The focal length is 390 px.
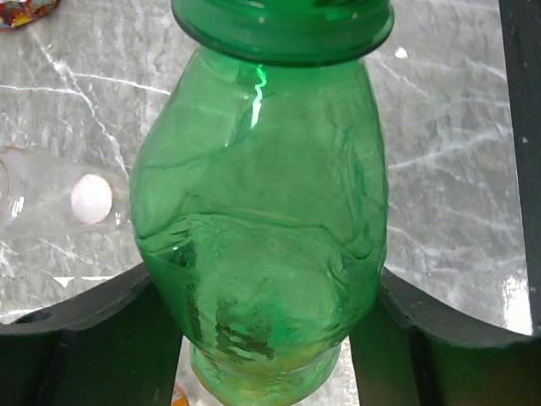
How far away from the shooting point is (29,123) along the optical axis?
44.5cm

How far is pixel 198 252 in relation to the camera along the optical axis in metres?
0.083

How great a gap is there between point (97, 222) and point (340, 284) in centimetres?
35.9

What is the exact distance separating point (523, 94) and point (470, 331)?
277 mm

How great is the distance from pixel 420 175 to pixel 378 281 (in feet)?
0.698

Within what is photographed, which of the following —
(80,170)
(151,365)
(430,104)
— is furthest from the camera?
(80,170)

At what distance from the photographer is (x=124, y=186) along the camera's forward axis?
1.278ft

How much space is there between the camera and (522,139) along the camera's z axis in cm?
27.3

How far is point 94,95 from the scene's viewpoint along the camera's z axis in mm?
414

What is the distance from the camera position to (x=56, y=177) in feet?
1.047

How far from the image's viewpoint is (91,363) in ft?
0.237

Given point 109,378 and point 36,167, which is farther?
point 36,167

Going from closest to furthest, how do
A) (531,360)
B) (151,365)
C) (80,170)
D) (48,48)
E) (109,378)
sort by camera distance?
1. (531,360)
2. (109,378)
3. (151,365)
4. (80,170)
5. (48,48)

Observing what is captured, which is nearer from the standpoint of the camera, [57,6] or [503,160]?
[503,160]

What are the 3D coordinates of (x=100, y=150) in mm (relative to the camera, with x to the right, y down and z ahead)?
(-174, -54, 404)

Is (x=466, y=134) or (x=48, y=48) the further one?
(x=48, y=48)

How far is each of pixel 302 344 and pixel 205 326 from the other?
0.075 ft

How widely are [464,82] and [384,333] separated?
0.263 metres

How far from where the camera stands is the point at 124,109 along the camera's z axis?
39.9 cm

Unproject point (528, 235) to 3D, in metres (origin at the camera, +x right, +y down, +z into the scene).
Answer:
(0.182, 0.023, 0.266)

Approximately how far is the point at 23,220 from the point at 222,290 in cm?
26.9

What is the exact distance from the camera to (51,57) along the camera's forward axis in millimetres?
443

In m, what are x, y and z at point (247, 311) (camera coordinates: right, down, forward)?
(-0.005, 0.024, 0.086)
